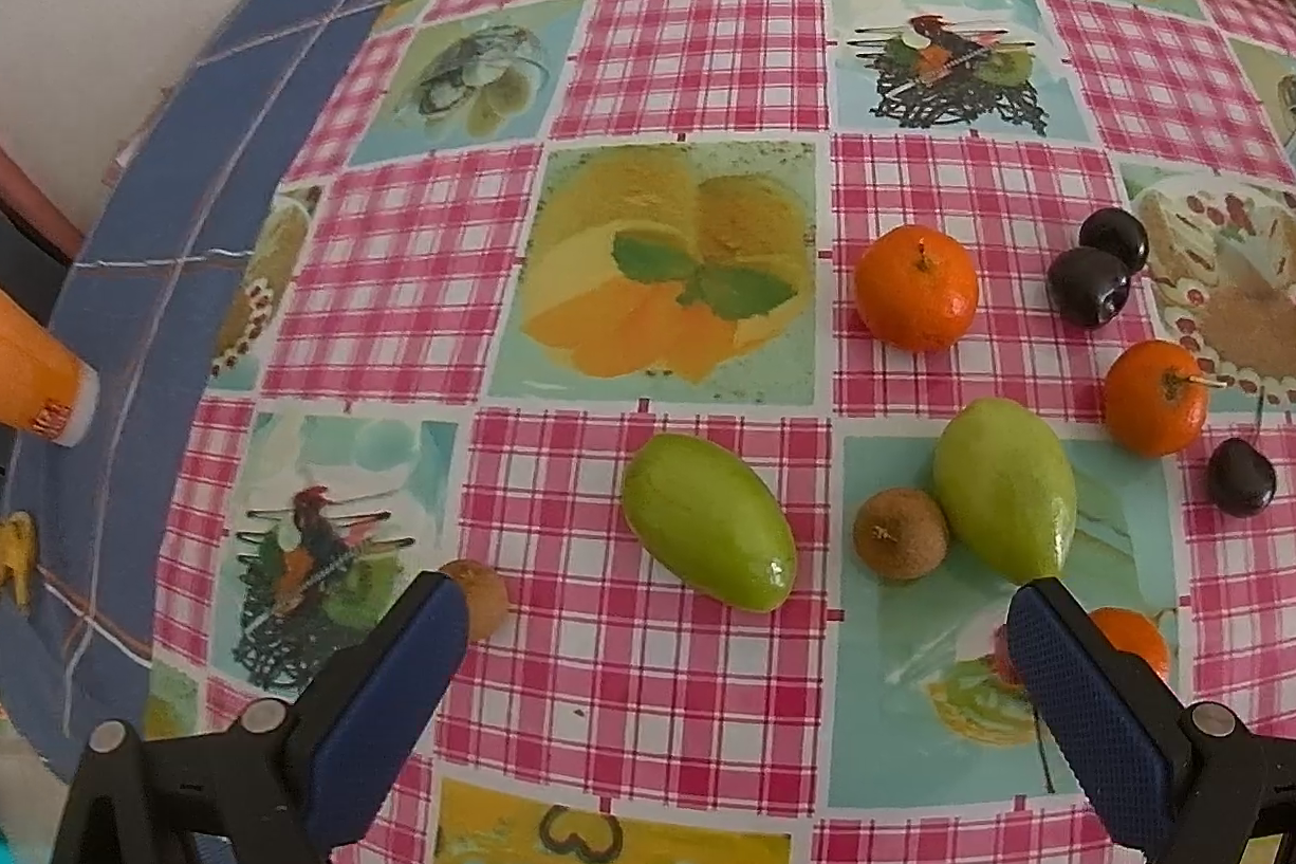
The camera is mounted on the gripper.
> Which side edge of the image is the green pear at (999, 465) close to, right or left?
right
> Which way should a virtual pan shift the view, right or left, so that the brown kiwi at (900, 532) drifts toward the edge?
left
